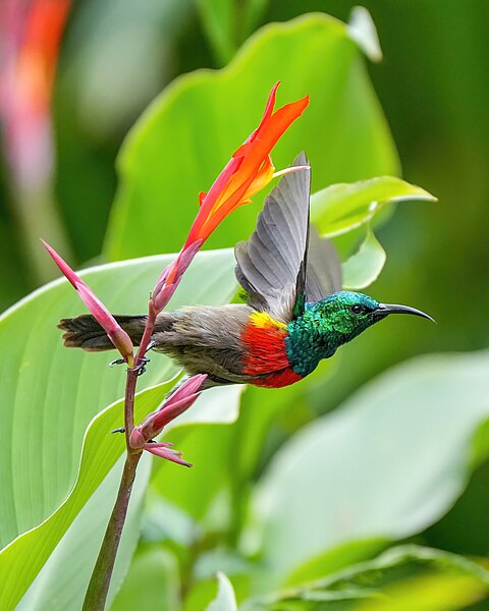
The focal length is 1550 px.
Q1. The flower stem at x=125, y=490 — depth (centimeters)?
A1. 45.5 centimetres

